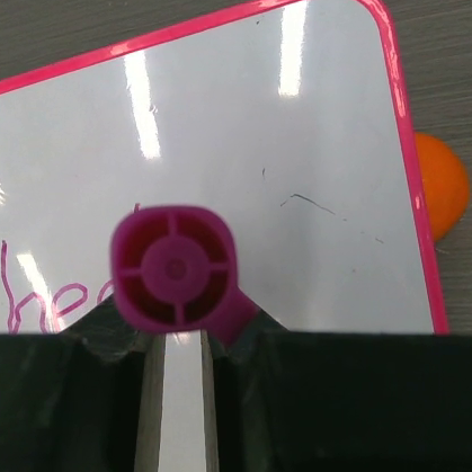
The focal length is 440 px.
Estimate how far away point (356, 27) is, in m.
0.17
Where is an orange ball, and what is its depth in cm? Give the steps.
Location: (446, 185)
Opposite edges: (438, 139), (453, 225)
Span in pixels = √((453 - 438)² + (225 - 139)²) = 87 px
Actual span ≈ 5.0 cm
Depth = focal length · actual span / span in pixels = 440 · 5.0 / 87 = 25.3 cm
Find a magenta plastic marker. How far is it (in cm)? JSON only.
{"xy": [174, 266], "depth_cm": 6.4}
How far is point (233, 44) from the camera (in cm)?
18.1
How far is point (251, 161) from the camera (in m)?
0.19
